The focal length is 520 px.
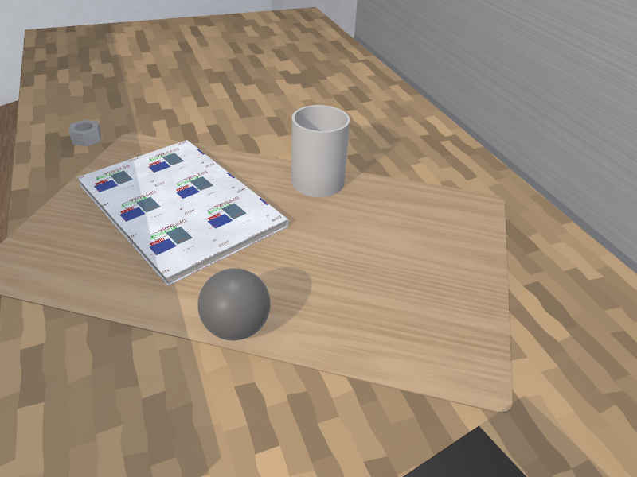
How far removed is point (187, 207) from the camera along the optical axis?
628 mm

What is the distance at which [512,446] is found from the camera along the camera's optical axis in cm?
42.5

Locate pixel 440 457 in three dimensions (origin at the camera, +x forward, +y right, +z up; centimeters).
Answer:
(33.6, 7.9, -14.2)

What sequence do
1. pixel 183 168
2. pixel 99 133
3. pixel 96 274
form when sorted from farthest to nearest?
pixel 99 133
pixel 183 168
pixel 96 274

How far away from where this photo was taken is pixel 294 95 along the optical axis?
35.74 inches

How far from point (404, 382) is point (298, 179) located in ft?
1.010

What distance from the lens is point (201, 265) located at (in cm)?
56.4

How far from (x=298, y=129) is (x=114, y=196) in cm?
24.1

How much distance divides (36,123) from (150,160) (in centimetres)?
23.5

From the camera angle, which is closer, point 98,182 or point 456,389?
point 456,389

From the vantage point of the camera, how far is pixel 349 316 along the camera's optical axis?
522 mm

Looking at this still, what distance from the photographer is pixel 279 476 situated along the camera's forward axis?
0.398 metres

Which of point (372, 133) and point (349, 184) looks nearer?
point (349, 184)

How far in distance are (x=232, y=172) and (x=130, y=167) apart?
133 mm

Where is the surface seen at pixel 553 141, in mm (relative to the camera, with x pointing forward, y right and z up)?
(818, 370, 153)

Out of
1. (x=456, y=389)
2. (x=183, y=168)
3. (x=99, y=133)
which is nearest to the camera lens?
(x=456, y=389)

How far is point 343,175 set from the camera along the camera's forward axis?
0.680 metres

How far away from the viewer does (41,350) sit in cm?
47.7

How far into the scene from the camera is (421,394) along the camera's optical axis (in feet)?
1.502

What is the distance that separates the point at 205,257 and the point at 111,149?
0.292m

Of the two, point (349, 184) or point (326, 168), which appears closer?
point (326, 168)

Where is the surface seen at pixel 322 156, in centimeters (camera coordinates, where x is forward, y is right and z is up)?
(63.6, 0.5, 10.1)

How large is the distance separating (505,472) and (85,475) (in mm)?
302
